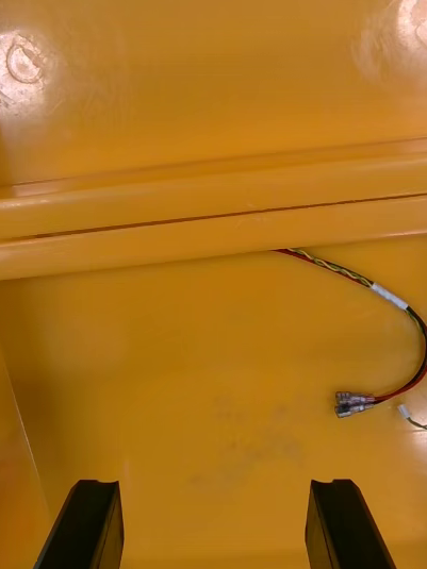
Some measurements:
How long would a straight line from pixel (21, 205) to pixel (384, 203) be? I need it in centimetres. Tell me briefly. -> Somewhere around 13.8 centimetres.
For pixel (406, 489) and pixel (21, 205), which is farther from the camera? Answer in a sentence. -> Pixel (406, 489) is the farther one.
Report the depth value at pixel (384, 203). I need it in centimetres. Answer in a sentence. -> I'd say 15.8 centimetres.
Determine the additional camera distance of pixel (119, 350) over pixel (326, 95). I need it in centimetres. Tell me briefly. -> By about 4.1 centimetres.
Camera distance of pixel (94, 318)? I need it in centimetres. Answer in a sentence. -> I'd estimate 24.2 centimetres.
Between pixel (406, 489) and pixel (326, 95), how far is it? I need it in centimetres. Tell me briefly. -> About 24.8 centimetres apart.
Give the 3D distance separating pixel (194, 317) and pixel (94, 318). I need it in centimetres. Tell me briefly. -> Roughly 5.8 centimetres.
